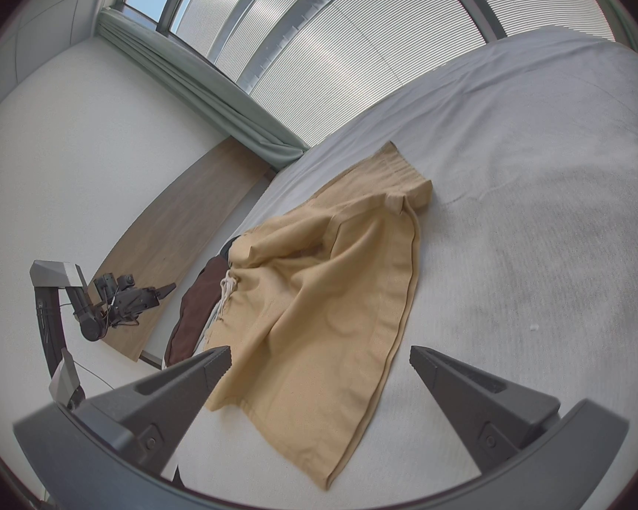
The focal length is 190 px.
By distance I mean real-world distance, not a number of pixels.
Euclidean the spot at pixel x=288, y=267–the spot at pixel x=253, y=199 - 112.7 centimeters
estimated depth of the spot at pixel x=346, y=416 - 10.7 centimeters
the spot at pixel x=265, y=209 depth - 77.9 centimeters
